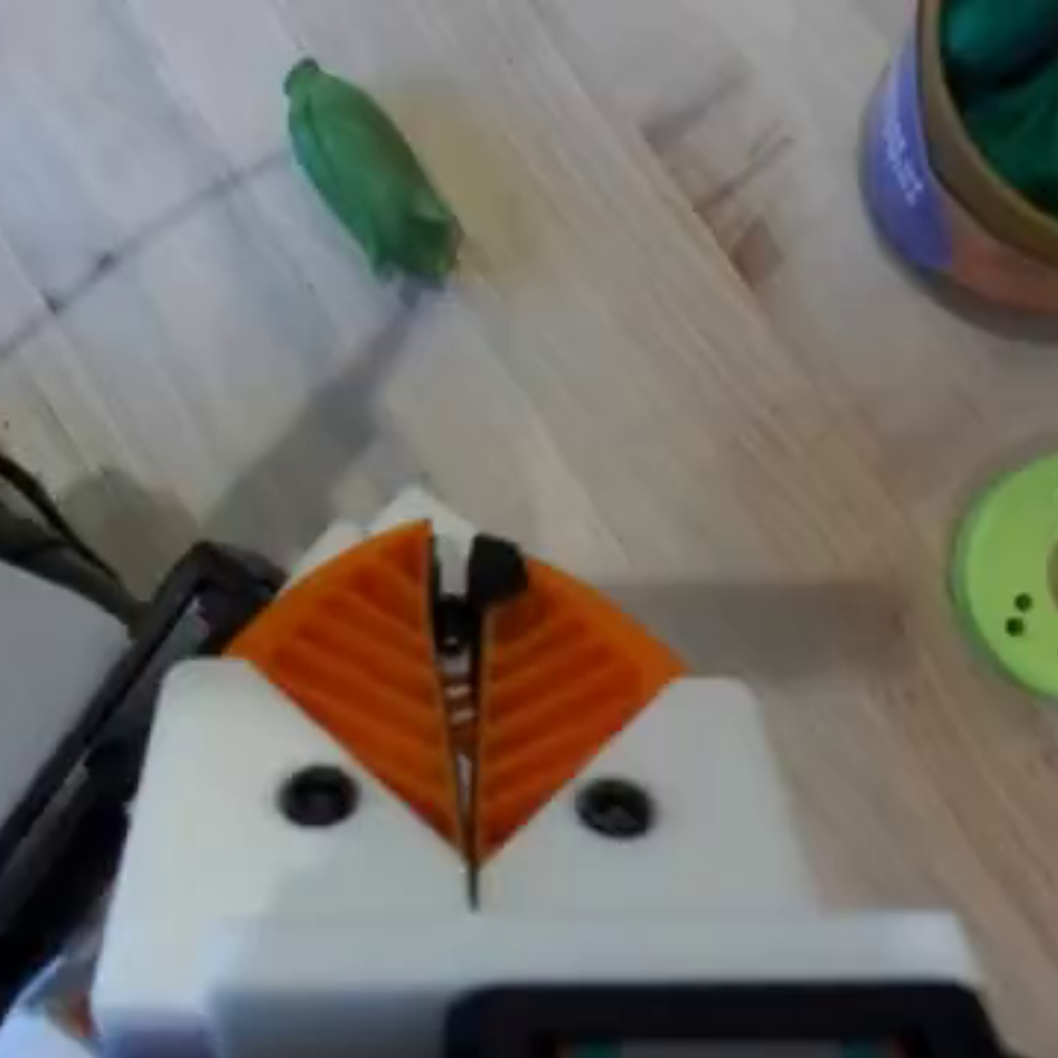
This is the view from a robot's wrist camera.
**Before the grasp: does the vegetable near (372,172) fit within a 89mm grip aperture?**
yes

**Actual length of the vegetable near (372,172), please. Use a full sentence.**
End to end, the vegetable near (372,172) spans about 94mm.

**I'd like the distance from the camera to the vegetable near (372,172). Use a full sentence.**
The vegetable near (372,172) has a depth from the camera of 384mm.

